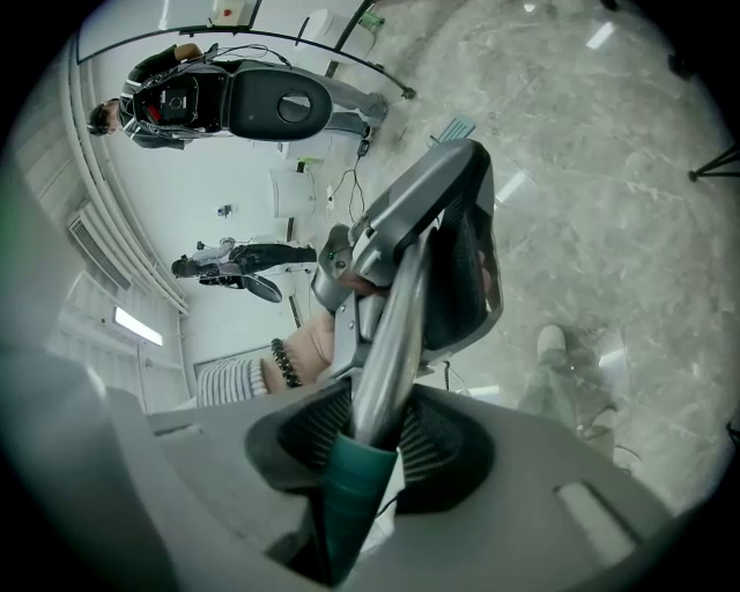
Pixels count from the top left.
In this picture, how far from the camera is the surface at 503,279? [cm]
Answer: 55.1 cm
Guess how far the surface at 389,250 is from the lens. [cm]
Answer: 10.3 cm
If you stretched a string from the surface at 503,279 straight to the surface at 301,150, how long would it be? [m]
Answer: 1.859 m
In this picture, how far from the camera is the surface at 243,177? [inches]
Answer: 72.0 in
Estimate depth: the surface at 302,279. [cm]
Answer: 289.4 cm
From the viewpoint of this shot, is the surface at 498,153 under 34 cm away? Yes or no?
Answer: no
